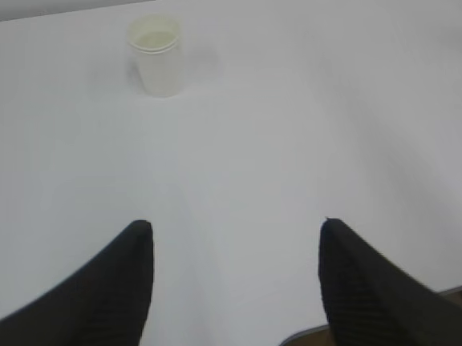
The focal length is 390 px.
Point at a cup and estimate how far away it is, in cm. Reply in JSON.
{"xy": [151, 34], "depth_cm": 50.1}
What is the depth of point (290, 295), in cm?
35.3
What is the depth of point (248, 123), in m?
0.490
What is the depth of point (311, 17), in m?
0.637
